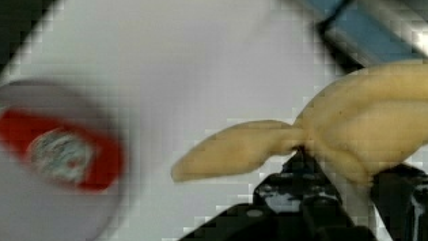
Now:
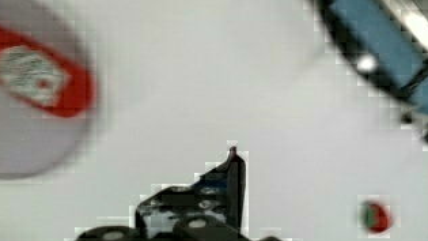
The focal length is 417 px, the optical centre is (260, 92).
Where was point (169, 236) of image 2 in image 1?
on the gripper
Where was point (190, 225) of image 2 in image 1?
on the gripper
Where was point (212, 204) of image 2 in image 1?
on the gripper
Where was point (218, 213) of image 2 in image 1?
on the gripper
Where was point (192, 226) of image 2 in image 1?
on the gripper
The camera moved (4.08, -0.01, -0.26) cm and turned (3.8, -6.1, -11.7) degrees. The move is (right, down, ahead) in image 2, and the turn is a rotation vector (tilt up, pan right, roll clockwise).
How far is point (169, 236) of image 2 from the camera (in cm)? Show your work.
Same point in image 1: it moves with the camera, so can't triangulate
Estimated depth: about 10.5 cm
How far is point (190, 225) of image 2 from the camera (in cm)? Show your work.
Same point in image 1: it moves with the camera, so can't triangulate
Estimated depth: about 10.1 cm
